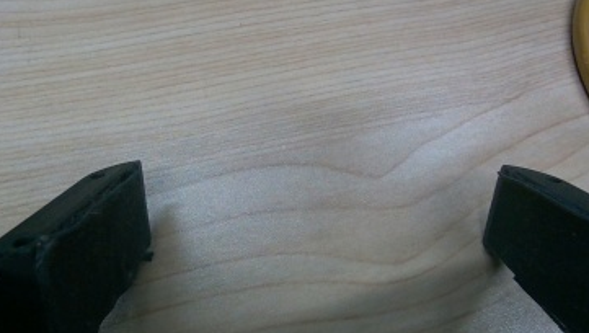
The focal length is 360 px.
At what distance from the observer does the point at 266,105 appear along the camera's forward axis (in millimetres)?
118

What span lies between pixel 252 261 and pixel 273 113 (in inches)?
1.90

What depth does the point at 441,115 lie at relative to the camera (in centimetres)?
11.6

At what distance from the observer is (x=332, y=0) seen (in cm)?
13.7

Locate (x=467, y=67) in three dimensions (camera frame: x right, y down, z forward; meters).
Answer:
(0.060, -0.034, 0.123)

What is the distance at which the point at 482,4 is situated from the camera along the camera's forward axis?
0.450 feet

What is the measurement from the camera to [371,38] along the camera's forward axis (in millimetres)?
130

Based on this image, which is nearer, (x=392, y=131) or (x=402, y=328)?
(x=402, y=328)

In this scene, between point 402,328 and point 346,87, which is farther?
point 346,87

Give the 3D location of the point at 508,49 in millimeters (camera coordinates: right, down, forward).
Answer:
(76, -41, 127)

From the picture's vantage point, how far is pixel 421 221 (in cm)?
10.0

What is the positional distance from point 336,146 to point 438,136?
3.2cm

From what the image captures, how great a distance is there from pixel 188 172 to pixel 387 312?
2.69 inches

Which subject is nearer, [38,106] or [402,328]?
[402,328]

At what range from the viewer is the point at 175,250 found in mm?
98

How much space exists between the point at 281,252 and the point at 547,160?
83mm

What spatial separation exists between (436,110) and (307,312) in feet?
0.246

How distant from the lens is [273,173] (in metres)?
0.107

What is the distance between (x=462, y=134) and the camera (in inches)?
4.43

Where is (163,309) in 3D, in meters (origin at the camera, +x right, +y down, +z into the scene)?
(-0.034, 0.037, 0.091)

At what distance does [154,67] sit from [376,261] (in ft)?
0.320
